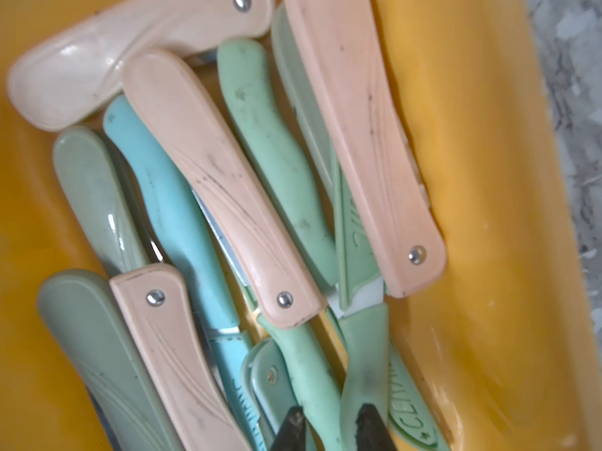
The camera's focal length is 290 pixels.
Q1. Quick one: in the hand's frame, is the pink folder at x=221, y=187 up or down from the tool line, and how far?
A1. 2.5 in up.

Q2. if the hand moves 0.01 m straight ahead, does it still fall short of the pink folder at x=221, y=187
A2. Yes.

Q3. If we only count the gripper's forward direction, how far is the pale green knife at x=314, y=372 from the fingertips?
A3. 0.7 in.

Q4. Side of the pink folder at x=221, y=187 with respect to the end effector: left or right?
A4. Left.

